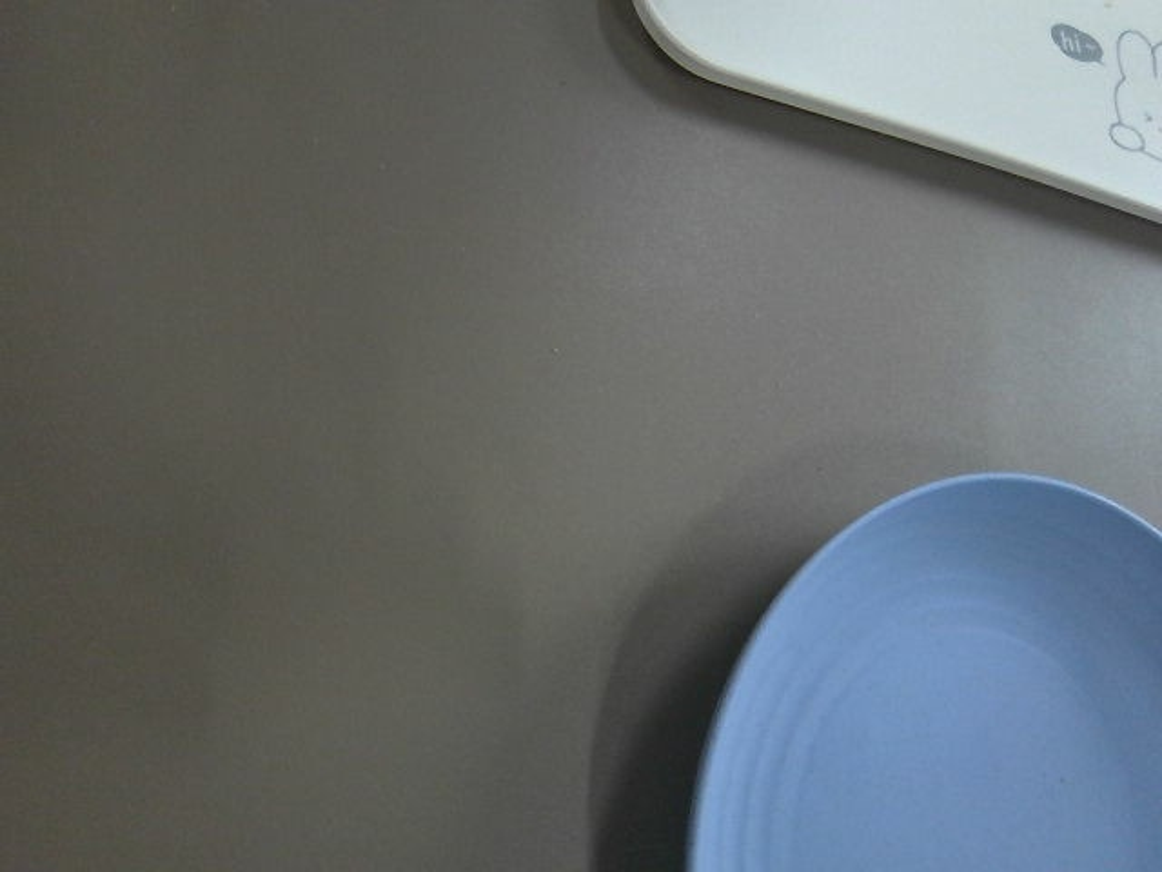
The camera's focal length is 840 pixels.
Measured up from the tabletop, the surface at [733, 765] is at 0.017 m.
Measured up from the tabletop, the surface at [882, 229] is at 0.000 m.
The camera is 0.228 m above the tabletop.
